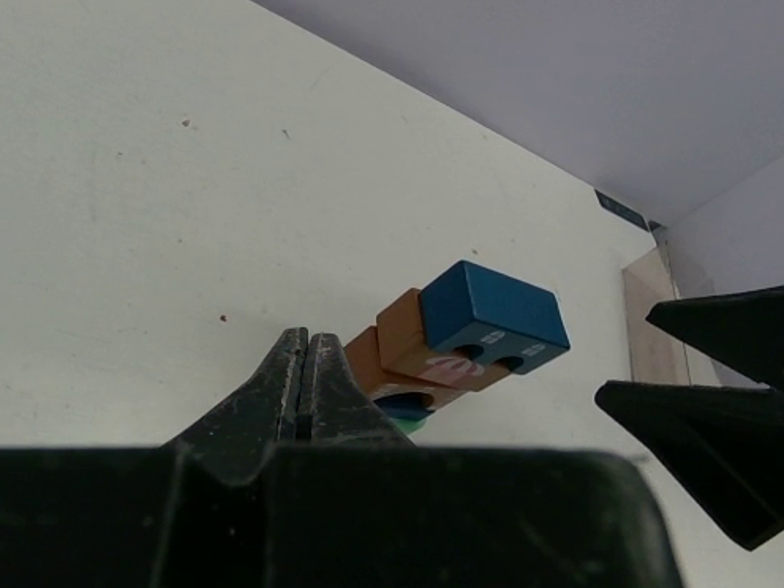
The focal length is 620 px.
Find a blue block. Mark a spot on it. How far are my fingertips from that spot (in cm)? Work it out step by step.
Where the fingertips would meet: at (311, 346), depth: about 14.9 cm
Blue block: at (484, 313), depth: about 24.7 cm
Forward = object depth - fingertip depth = 24.7 - 14.9 = 9.8 cm
Right of the fingertips: about 6.5 cm
Down from the fingertips: about -0.2 cm
Total distance = sqrt(forward^2 + right^2 + down^2) = sqrt(9.8^2 + 6.5^2 + (-0.2)^2) = 11.8 cm
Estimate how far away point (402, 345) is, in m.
0.27
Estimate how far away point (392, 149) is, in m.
0.60
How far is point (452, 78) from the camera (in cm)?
69.5
